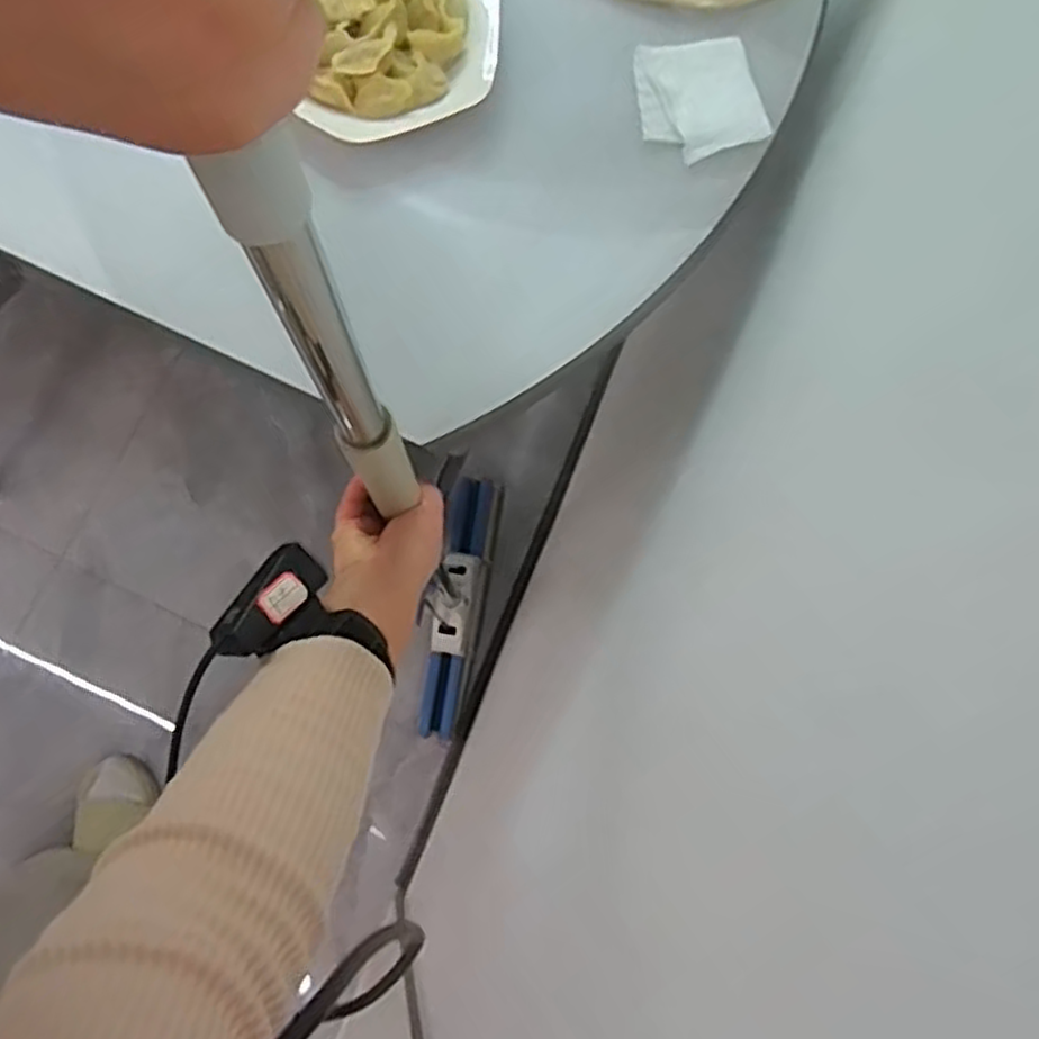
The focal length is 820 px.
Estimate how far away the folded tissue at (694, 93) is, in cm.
66.9
